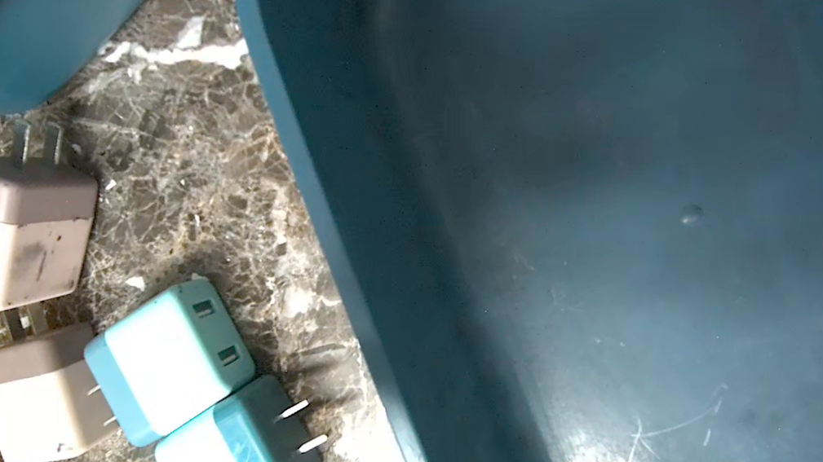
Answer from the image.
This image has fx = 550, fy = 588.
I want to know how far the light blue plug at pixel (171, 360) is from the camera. Around 188mm.
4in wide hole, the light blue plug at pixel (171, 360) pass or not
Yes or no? Yes.
